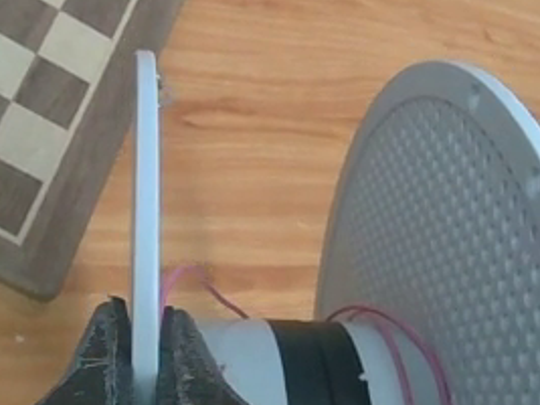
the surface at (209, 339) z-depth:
18.6 cm
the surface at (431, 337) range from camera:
18.3 cm
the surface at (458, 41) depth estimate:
61.3 cm
